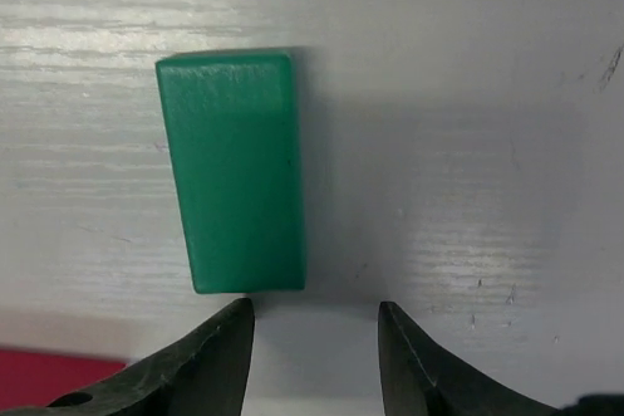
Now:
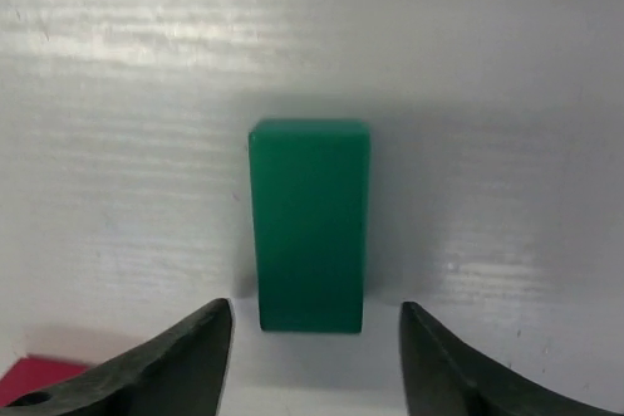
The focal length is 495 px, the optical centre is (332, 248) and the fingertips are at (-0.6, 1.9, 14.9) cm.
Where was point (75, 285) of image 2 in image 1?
out of view
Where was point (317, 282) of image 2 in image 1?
[249, 232]
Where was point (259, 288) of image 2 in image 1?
[186, 243]
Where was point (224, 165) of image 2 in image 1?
[139, 110]
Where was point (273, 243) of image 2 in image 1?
[195, 190]
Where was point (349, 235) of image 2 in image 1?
[278, 176]
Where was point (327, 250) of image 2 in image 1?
[256, 195]
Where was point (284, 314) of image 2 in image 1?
[219, 274]
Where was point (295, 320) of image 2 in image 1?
[232, 279]
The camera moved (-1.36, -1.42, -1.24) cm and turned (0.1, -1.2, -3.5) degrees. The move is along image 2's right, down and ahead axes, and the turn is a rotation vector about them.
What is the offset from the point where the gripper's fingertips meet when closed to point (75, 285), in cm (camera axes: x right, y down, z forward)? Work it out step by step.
Same point in image 1: out of view, so can't triangulate
Depth by eye ≈ 15.9 cm
Right of the camera = (x − centre x) × depth / focal length = (75 − 332) × 15.9 / 495 = -8.3 cm
Down from the camera = (y − centre y) × depth / focal length = (285 − 248) × 15.9 / 495 = 1.2 cm
From the fingertips = (right, down, depth) − fingertips = (-8.3, 1.2, 15.9) − (-0.6, 1.9, 14.9) = (-7.7, -0.7, 1.0) cm
Is that point where the fingertips would close? no
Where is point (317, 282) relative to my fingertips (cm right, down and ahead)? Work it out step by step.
Same point in image 1: (249, 232)
Lens distortion: small
Without the rotation = (249, 232) rotated by (-0.1, 1.2, 3.5) degrees = (261, 228)
Disparity in x = 261 − 317 = -56 px
Pixels from centre = 261 − 332 = -71 px
Depth = (focal length × move right − pixels from centre × move ahead) / disparity = (495 × (-1.36) − (-71) × (-1.24)) / (-56) = (-673.2 − 88.04) / (-56) = -761.24 / (-56) = 13.6 cm
Right of the camera = (x − centre x) × depth / focal length = (317 − 332) × 13.6 / 495 = -0.4 cm
Down from the camera = (y − centre y) × depth / focal length = (282 − 248) × 13.6 / 495 = 0.9 cm
From the fingertips = (right, down, depth) − fingertips = (-0.4, 0.9, 13.6) − (-0.6, 1.9, 14.9) = (0.2, -1.0, -1.3) cm
Is that point where the fingertips would close? maybe
